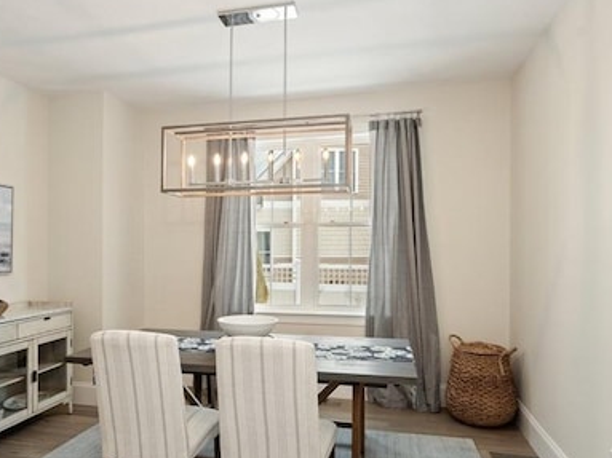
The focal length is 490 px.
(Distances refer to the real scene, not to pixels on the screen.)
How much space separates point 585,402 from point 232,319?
1.90m

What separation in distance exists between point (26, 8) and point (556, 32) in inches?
120

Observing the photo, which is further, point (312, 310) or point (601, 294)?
point (312, 310)

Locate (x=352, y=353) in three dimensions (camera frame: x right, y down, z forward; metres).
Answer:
(0.24, 0.68, 2.64)

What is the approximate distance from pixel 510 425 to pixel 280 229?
245 cm

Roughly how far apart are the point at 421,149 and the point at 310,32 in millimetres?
1554

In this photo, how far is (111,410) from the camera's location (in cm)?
203

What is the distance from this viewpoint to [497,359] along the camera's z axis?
12.0ft

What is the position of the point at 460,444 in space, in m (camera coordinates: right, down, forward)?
(1.04, 1.47, 3.31)

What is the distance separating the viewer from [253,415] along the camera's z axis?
6.32 feet

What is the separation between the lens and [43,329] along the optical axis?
11.1 feet

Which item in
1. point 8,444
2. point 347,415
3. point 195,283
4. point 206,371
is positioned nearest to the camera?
point 206,371

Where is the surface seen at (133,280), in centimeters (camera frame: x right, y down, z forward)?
(-165, 49, 444)

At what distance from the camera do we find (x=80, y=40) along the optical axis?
3.14 m

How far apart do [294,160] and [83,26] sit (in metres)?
1.55

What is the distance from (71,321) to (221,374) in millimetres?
2348

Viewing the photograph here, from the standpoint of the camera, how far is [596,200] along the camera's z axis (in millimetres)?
2449

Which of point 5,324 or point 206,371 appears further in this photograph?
point 5,324

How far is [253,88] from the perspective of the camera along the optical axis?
419 cm

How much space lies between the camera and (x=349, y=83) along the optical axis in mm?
4136

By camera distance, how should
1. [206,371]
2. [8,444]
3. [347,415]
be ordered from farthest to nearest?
[347,415] > [8,444] > [206,371]

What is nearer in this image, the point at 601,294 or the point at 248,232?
the point at 601,294

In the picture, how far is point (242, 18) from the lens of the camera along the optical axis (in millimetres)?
2910
